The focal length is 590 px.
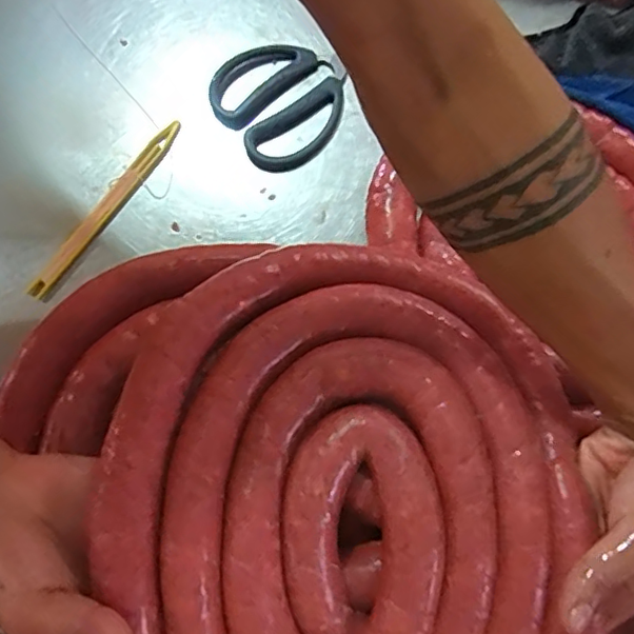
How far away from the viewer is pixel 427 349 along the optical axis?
14.23 inches

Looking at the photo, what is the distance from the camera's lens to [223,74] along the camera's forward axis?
0.48 meters

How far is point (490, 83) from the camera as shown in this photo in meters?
0.25

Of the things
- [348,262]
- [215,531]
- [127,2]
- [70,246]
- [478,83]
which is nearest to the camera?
[478,83]

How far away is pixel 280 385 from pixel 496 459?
132 mm

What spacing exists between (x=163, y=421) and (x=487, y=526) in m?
0.19

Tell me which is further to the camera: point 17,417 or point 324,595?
point 17,417

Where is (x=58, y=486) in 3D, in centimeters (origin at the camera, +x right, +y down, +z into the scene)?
(-14.5, 9.5, 33.1)

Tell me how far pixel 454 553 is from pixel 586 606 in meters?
0.07

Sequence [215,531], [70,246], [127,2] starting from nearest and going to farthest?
[215,531]
[70,246]
[127,2]

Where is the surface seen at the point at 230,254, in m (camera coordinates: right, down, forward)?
(-0.064, -0.046, 0.435)

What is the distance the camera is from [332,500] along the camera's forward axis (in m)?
0.33

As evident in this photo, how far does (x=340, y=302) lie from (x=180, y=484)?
14.3 centimetres

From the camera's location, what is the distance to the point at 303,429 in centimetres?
34.1

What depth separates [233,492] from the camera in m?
0.33

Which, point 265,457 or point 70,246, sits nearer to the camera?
point 265,457

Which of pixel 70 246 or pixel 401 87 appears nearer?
pixel 401 87

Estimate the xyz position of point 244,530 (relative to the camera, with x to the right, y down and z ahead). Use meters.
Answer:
(-0.039, 0.116, 0.321)

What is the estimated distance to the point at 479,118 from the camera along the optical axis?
0.26 meters

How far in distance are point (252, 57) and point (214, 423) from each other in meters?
0.32

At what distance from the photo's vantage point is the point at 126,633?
286 millimetres

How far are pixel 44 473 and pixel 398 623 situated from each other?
0.698 ft

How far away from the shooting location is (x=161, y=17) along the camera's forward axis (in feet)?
1.69
